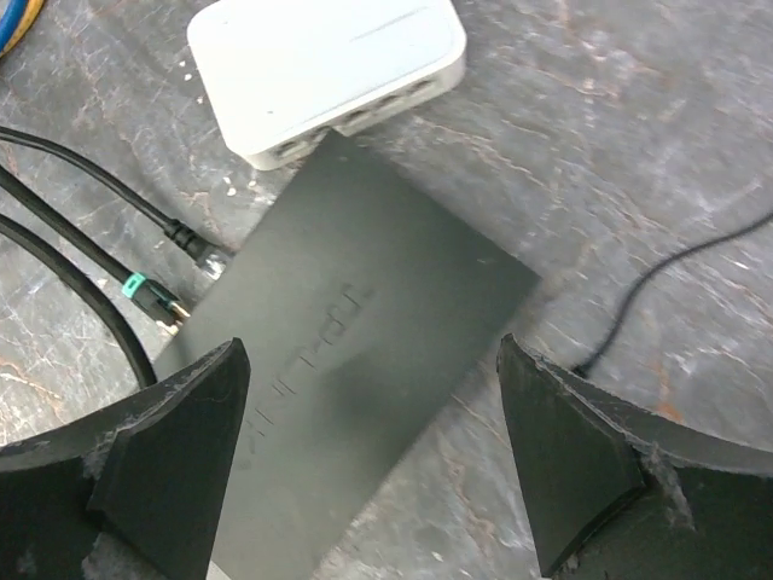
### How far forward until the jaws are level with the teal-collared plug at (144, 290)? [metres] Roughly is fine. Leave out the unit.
0.06

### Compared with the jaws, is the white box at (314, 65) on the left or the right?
left

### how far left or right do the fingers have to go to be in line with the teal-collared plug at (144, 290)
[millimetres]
left: 96

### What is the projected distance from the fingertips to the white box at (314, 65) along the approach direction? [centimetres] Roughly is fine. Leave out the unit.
12

